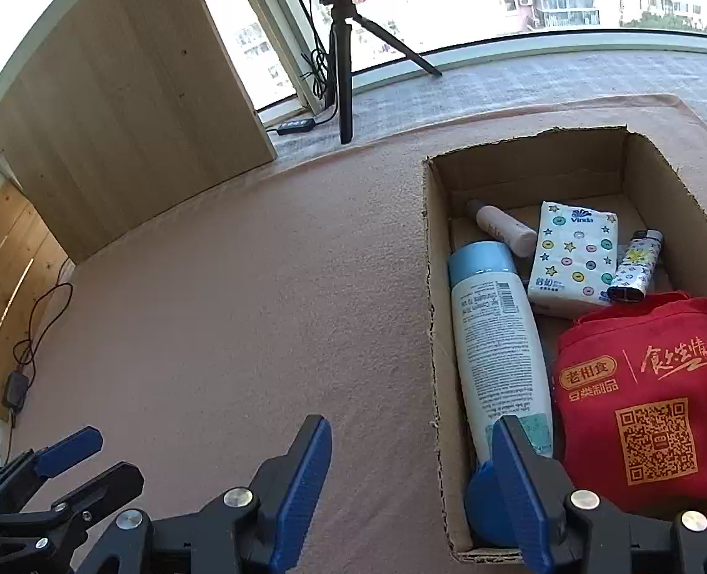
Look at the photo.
Along the camera's viewing axis, the point at 566,27 is 17.8 in out.
Along the camera's viewing axis, the point at 621,185 is 9.9 in out.
The distance between the lens and the point at 602,383 is 5.8 in.
The point at 463,325 sits 8.3 in from the camera.
From the lens, the point at 511,308 is about 8.0 in away.
